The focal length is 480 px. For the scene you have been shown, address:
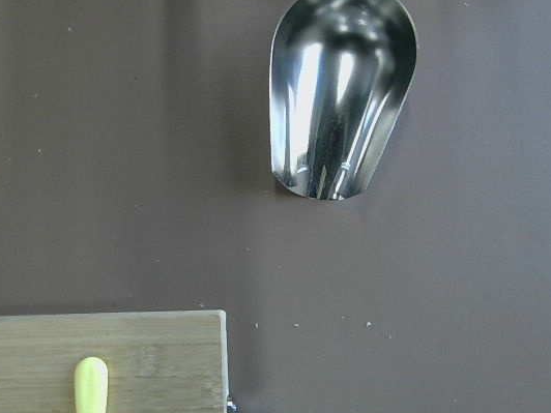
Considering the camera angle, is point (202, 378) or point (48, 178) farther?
point (48, 178)

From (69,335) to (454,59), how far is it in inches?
13.55

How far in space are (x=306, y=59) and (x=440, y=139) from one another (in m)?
0.12

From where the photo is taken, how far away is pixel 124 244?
36.2cm

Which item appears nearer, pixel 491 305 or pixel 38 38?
pixel 491 305

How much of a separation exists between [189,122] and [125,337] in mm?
162

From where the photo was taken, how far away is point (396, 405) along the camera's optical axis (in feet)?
1.14

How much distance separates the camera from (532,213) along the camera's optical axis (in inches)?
13.57

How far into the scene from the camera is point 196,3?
1.194 feet

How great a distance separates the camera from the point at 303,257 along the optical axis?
354 millimetres

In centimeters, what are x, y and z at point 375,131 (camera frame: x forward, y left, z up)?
(32.9, -6.9, 5.2)

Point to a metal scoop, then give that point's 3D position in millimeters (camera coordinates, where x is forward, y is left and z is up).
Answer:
(342,116), at (332, -47, 63)

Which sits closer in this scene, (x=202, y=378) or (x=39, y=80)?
(x=202, y=378)

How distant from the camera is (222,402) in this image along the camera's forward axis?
1.114 ft

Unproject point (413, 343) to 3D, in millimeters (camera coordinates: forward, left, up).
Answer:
(347, -100, -98)

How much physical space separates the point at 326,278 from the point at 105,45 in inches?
9.67

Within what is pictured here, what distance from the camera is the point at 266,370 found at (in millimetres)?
353

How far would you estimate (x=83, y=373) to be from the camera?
33.6 cm
